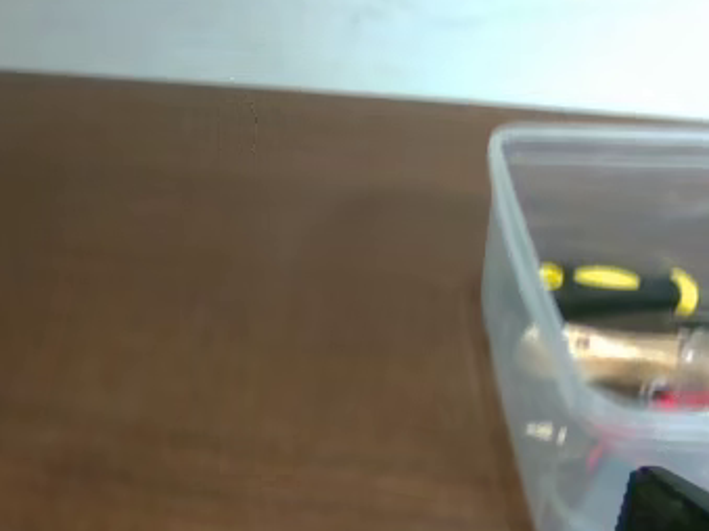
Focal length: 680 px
Estimate how far the surface at (590, 471) lies from the surface at (546, 348) in the physical scene. Answer in a sentence.
A straight line from the surface at (546, 348) to the surface at (590, 471) would be 4.5 centimetres long.
Going by depth from the camera, is the surface at (364, 53) the nearer one relative to the surface at (24, 291)? Reply YES or NO.
NO
Ranking the surface at (553, 47) and the surface at (546, 348) by distance from the camera, which comes out farther? Answer in a sentence.
As for the surface at (553, 47) and the surface at (546, 348), the farther away is the surface at (553, 47).
the depth at the surface at (157, 13)? Answer in a sentence.
From where the picture was taken, the surface at (157, 13) is about 58.4 centimetres away.
